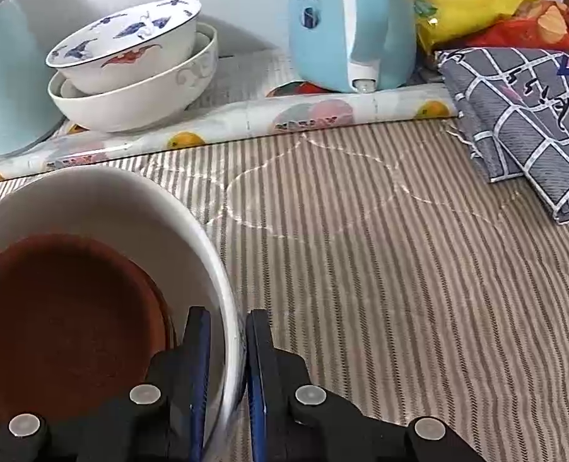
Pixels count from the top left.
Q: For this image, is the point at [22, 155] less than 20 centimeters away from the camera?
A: no
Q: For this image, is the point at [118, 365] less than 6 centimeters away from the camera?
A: no
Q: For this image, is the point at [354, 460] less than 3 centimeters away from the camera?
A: no
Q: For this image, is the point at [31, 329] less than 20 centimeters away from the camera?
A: yes
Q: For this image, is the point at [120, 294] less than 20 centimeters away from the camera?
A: yes
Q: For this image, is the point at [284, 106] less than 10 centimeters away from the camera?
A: no
